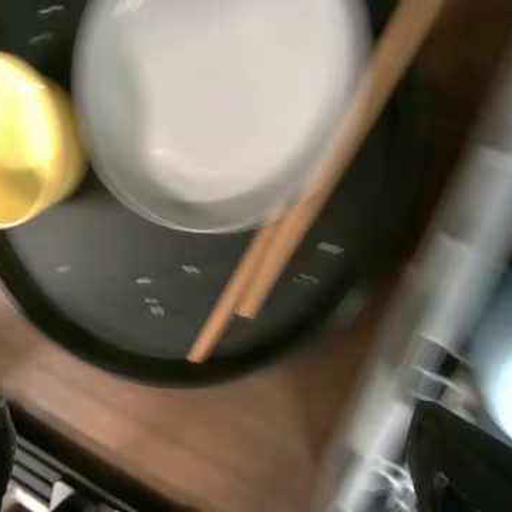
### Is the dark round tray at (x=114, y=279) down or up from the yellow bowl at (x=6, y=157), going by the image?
down

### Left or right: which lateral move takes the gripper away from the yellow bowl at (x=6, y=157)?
right

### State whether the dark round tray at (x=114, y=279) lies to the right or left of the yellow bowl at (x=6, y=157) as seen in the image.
right

